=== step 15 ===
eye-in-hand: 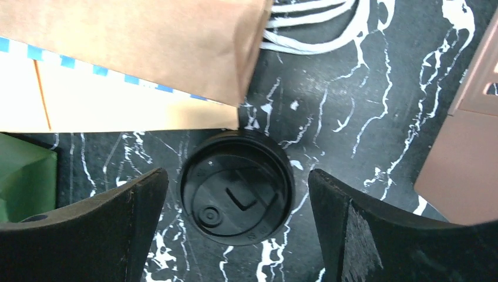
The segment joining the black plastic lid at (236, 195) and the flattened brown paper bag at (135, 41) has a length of 115 millimeters.
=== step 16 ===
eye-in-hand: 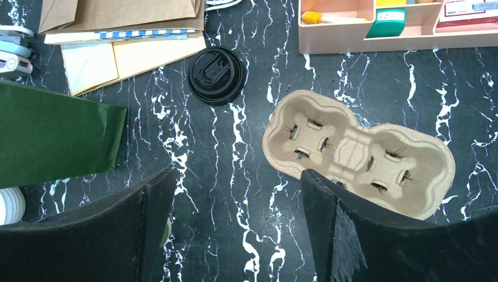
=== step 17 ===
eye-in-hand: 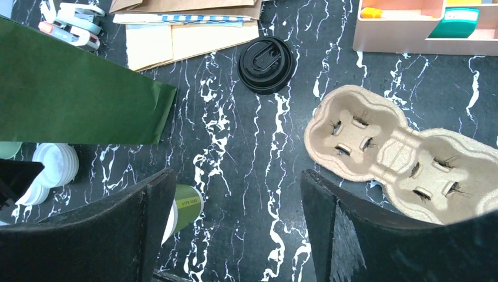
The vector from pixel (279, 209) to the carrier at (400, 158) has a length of 183 millimeters.
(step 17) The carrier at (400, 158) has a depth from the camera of 286 millimeters.
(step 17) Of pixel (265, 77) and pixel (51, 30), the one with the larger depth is pixel (51, 30).
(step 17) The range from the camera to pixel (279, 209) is 392 millimeters.
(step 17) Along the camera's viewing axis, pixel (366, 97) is 303 millimeters out.
